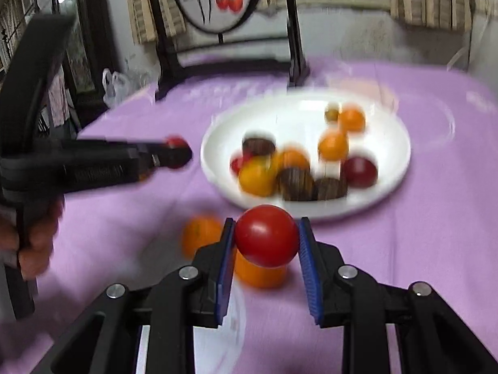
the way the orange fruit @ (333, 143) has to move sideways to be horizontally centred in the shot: left.
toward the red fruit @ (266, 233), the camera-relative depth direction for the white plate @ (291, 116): closer
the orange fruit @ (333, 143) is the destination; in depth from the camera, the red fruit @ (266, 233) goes farther
